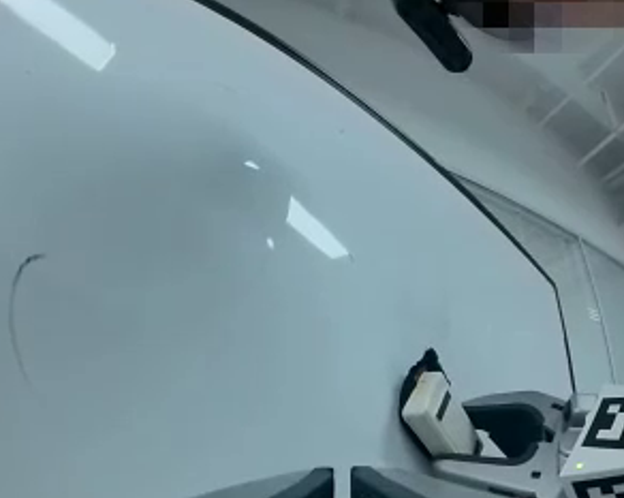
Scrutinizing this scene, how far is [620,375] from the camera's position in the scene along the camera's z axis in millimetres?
1124

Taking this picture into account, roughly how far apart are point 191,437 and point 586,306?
1.807 m

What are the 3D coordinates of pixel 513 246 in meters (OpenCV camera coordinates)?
(0.430, -0.019, 0.622)

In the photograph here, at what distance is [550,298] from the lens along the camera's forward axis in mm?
689

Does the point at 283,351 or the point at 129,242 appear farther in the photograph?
the point at 283,351

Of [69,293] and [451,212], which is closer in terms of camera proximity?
[69,293]

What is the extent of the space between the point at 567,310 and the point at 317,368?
1500 millimetres

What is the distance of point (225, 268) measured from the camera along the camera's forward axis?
0.725 feet

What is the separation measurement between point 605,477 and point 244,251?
293mm

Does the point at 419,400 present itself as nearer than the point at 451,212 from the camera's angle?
Yes

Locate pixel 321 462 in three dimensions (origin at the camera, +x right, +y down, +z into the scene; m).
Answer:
(0.005, 0.148, 0.193)

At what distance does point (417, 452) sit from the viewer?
24.4 cm

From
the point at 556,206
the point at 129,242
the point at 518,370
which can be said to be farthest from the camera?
the point at 556,206

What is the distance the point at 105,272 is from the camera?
0.174 meters

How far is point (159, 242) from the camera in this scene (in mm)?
202

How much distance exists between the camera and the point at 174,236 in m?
0.209

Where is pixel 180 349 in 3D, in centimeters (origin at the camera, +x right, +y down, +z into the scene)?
(-7.9, 5.7, 17.9)

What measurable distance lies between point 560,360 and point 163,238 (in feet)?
2.681

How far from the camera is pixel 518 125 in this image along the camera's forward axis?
188.8 centimetres

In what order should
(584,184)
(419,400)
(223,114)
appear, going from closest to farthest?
(419,400), (223,114), (584,184)

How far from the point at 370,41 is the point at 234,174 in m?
1.890

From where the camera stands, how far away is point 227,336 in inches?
7.87

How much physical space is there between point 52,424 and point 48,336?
0.045 m
